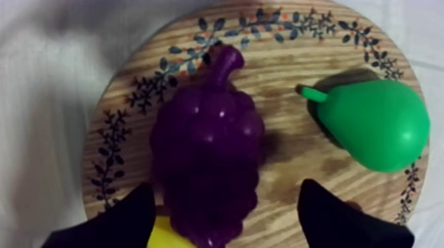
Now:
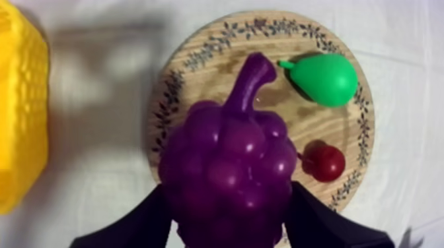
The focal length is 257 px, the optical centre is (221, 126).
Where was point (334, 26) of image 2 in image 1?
[388, 23]
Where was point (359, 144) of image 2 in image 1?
[401, 200]
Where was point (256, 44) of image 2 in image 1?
[259, 57]
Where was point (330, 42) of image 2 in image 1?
[385, 53]
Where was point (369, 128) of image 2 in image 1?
[417, 178]
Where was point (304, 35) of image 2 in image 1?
[345, 40]
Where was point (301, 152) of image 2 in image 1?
hidden
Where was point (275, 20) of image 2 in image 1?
[296, 12]
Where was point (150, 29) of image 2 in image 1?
[77, 38]
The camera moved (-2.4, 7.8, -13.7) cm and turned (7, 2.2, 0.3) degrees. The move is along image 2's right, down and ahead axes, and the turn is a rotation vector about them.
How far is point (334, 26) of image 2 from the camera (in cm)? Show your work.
Same point in image 1: (388, 23)
Lens distortion: too large to triangulate
Estimated depth ≈ 33.3 cm
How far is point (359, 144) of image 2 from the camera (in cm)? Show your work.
Same point in image 1: (401, 200)
Lens distortion: too large to triangulate
Estimated depth ≈ 35.0 cm
